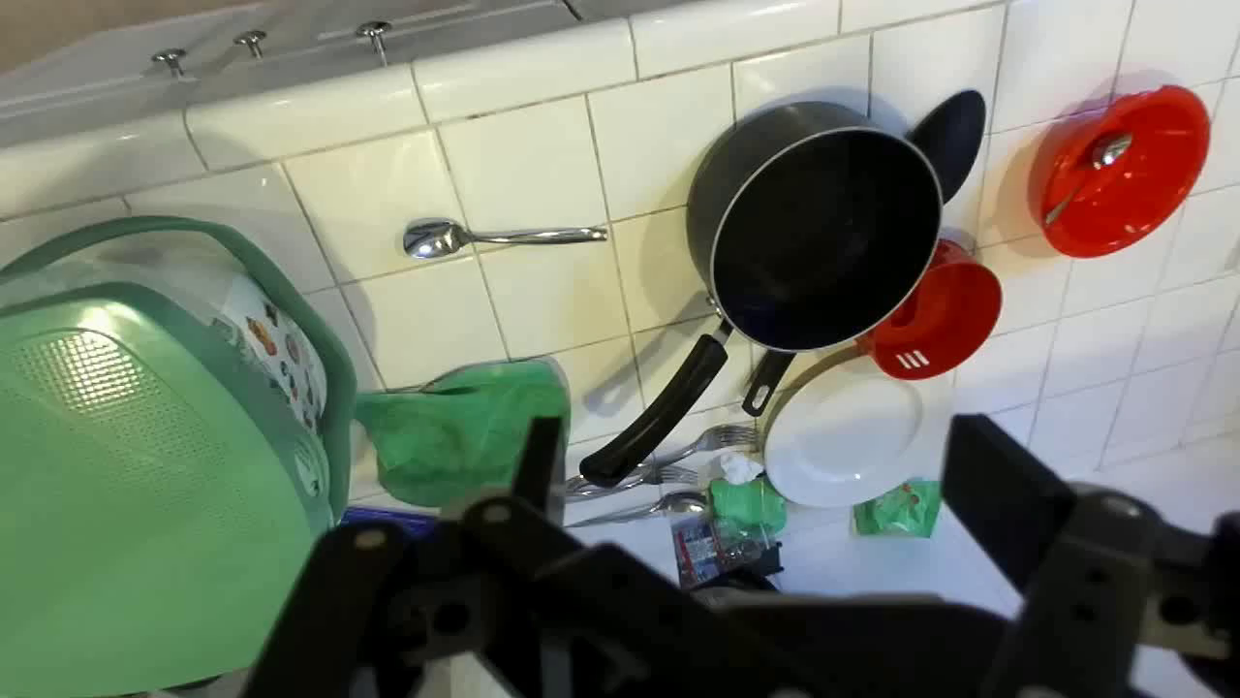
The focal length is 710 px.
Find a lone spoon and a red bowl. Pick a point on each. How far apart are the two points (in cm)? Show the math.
Lone spoon: at (441, 237), depth: about 55.5 cm
Red bowl: at (1129, 175), depth: about 62.0 cm
Gap across the image: about 58.6 cm
Depth gap = 62.0 - 55.5 = 6.5 cm
Straight-line distance = sqrt(gap across the image^2 + depth gap^2) = sqrt(58.6^2 + 6.5^2) = 59.0 cm
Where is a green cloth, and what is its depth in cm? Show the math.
Position in the image: (454, 436)
Edge pixels: (377, 460), (570, 409)
Size in the image = sqrt((570 - 377)^2 + (460 - 409)^2) = 200 px
Actual size: about 18.2 cm
Depth = focal length * actual size / size in the image = 710 * 18.2 / 200 = 64.6 cm
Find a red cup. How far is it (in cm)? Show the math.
Position in the image: (944, 316)
Edge pixels: (893, 377), (983, 265)
Size in the image = sqrt((983 - 893)^2 + (377 - 265)^2) = 144 px
Actual size: about 12.1 cm
Depth = focal length * actual size / size in the image = 710 * 12.1 / 144 = 59.7 cm
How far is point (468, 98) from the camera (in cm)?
50.9
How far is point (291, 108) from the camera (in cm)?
49.1
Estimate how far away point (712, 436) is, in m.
0.72
